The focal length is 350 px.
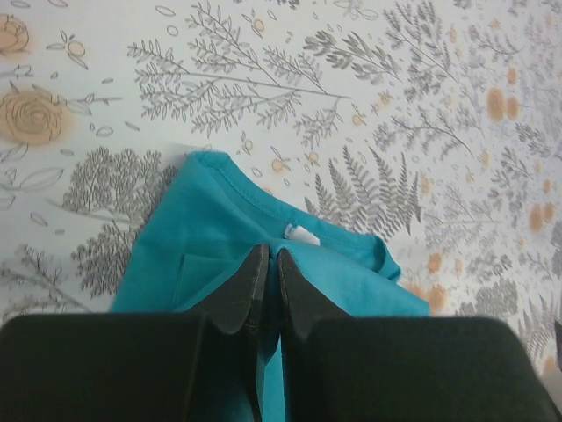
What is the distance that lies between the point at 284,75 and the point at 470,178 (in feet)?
0.842

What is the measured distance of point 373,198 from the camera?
11.80 inches

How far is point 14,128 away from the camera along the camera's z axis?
16.7cm

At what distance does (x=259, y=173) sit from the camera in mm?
240

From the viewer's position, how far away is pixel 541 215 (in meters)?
0.479

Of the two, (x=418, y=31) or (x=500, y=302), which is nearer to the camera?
(x=418, y=31)

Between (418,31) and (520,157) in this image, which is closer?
(418,31)

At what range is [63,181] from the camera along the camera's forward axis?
0.179 meters

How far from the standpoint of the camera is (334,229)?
27.1 cm

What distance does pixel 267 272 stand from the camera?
123 mm

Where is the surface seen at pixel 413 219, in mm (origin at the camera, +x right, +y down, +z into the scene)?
(134, 5, 330)

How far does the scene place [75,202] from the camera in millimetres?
182

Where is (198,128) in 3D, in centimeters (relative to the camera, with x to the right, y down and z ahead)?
(-4.8, -5.3, 21.5)

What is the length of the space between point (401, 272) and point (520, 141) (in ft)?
0.886

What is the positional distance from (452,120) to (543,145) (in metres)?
0.218

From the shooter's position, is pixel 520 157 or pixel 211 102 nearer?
pixel 211 102

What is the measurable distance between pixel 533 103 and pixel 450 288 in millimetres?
288
